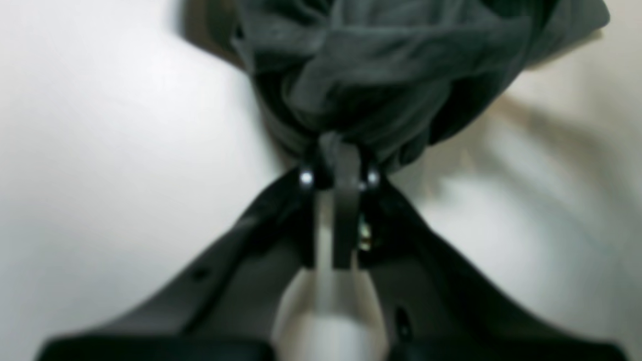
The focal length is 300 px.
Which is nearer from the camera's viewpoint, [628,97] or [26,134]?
[26,134]

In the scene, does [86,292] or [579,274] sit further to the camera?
[579,274]

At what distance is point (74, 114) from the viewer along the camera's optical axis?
4.57 inches

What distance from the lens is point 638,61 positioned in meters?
0.214

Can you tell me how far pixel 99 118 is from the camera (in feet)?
0.387

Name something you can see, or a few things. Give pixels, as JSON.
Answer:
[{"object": "dark charcoal-grey soft cotton t-shirt", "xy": [381, 63]}]

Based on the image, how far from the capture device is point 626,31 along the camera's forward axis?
21.7 cm

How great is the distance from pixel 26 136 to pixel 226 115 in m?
0.071

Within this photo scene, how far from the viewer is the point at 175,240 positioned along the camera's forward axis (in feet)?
0.382

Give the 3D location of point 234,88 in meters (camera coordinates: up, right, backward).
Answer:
(0.041, -0.038, -0.133)

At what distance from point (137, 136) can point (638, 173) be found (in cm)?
30.0

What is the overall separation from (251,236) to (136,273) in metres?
0.067

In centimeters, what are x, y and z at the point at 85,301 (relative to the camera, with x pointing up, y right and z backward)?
(-4.3, -8.2, -10.6)

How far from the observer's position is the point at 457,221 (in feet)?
0.501

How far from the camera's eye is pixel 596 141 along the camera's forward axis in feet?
0.620

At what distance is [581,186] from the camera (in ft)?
0.585

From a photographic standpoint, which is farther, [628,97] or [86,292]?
[628,97]

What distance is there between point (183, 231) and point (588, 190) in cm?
23.0
